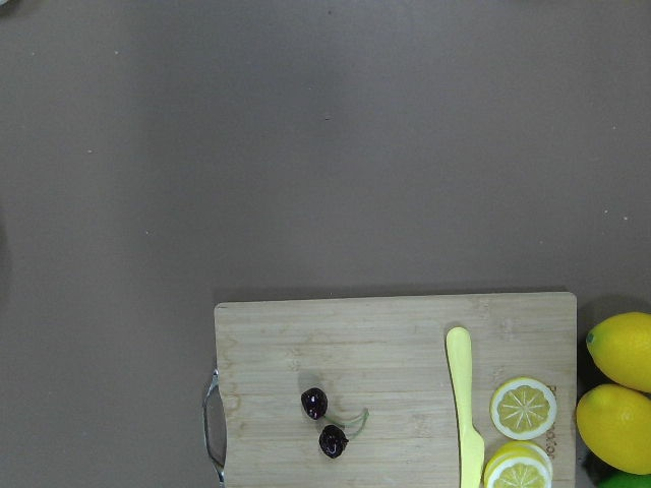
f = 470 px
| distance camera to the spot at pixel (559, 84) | 42.4 cm. |
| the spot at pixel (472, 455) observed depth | 43.0 cm. |
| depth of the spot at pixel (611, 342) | 39.7 cm. |
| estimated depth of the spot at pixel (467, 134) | 42.9 cm. |
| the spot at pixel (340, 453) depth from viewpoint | 41.7 cm. |
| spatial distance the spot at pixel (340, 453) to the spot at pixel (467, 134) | 30.9 cm. |
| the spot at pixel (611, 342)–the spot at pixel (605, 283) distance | 6.3 cm. |
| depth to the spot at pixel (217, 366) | 43.6 cm. |
